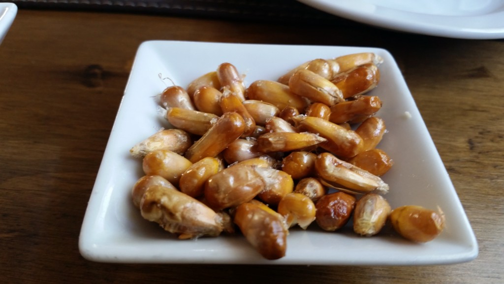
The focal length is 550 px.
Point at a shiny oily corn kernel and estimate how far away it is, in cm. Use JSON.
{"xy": [417, 223], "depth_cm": 12.8}
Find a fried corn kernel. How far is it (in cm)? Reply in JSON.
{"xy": [179, 213], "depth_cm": 12.5}
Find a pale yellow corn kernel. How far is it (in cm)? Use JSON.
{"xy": [287, 141], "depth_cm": 14.8}
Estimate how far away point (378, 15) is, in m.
0.19
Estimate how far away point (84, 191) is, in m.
0.16
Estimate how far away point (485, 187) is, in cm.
17.0
